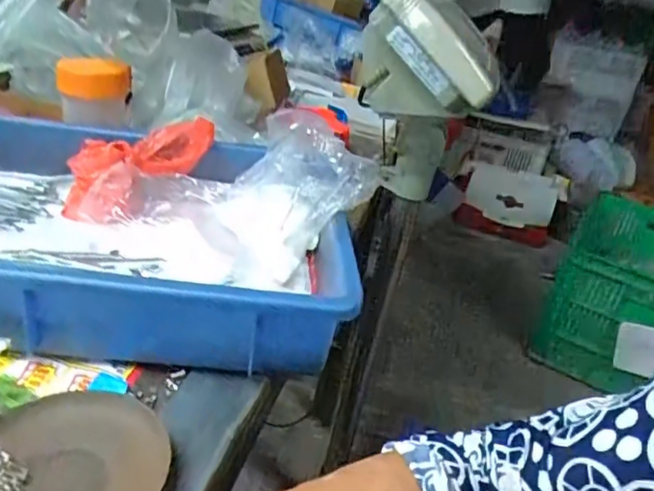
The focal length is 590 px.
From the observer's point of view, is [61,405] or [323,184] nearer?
[61,405]

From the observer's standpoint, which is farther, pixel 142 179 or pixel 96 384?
pixel 142 179

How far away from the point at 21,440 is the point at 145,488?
0.279ft

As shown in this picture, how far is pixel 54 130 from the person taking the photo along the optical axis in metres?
0.629

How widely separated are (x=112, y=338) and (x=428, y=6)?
50.1 centimetres

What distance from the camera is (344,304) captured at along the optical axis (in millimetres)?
393

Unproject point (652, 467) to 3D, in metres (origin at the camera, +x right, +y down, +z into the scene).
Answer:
(0.131, 0.089, 0.237)

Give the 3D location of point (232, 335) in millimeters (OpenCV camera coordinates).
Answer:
(-65, 62, 405)

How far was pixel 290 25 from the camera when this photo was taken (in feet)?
6.257

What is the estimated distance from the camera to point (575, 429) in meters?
0.282

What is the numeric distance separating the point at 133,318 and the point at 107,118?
1.165 feet

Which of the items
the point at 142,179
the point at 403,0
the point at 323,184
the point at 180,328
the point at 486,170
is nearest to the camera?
the point at 180,328

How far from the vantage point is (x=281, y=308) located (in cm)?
38.7

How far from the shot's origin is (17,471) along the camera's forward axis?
1.064ft

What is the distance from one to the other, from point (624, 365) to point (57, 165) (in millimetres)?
1637

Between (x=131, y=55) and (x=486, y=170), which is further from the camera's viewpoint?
(x=486, y=170)

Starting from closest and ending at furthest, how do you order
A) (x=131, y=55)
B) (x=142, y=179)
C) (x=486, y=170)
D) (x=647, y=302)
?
(x=142, y=179) → (x=131, y=55) → (x=647, y=302) → (x=486, y=170)

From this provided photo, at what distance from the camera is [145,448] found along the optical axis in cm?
33.7

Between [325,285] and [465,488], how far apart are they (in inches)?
10.11

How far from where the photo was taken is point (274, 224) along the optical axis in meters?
0.585

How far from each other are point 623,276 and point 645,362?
0.266 m

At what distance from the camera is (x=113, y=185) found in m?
0.578

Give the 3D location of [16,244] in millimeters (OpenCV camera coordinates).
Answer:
(-290, -1, 550)
